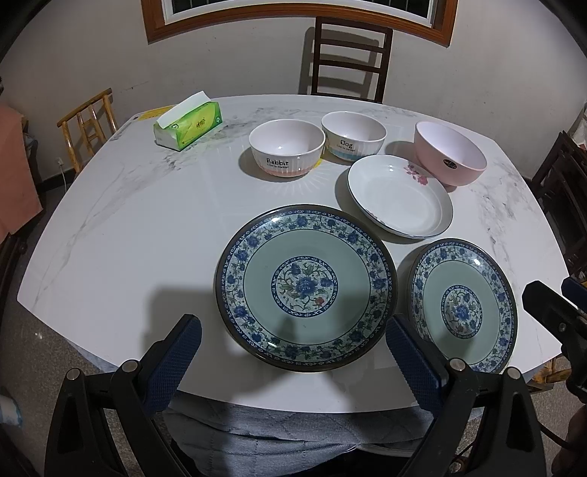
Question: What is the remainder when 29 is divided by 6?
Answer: The remainder is 5

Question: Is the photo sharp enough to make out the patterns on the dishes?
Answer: Yes, the photo is in focus and the patterns are clear.

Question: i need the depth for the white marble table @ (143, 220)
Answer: Approximately 0.313 metres.

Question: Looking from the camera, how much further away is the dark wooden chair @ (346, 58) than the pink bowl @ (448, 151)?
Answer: Approximately 0.497 metres.

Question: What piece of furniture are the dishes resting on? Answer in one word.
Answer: Table

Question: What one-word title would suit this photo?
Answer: Tableware

